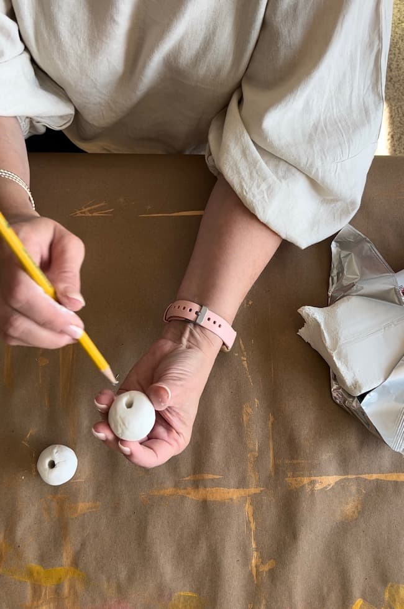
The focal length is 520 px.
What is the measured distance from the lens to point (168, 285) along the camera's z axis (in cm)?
62

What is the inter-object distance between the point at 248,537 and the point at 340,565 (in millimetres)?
94

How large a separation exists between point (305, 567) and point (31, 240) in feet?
1.33

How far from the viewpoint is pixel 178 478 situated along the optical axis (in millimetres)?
547

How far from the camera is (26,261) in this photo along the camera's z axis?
35cm

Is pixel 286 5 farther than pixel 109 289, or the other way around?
pixel 109 289

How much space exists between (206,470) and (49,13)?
482 mm

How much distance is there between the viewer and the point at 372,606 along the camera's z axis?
0.51m

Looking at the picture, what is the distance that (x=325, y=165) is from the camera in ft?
1.70

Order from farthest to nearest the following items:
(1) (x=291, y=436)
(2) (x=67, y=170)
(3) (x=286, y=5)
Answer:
1. (2) (x=67, y=170)
2. (1) (x=291, y=436)
3. (3) (x=286, y=5)

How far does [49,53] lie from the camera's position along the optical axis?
52cm

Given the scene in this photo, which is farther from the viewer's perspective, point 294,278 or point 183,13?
point 294,278

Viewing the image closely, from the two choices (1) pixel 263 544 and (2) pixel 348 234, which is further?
(2) pixel 348 234

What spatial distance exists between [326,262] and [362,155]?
0.47 feet

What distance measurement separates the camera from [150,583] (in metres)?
0.51

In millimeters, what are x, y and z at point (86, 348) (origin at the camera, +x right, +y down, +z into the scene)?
(-90, 34, 406)

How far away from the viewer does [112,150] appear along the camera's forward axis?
69 centimetres

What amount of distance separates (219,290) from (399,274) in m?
0.22

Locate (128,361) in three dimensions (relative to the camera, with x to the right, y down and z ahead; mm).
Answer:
(-83, 65, 588)

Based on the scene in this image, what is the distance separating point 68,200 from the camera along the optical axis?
65cm

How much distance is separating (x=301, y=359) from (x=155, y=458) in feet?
0.69

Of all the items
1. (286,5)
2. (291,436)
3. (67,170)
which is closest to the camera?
(286,5)

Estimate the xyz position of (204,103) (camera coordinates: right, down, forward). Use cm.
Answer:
(0, -23, 58)
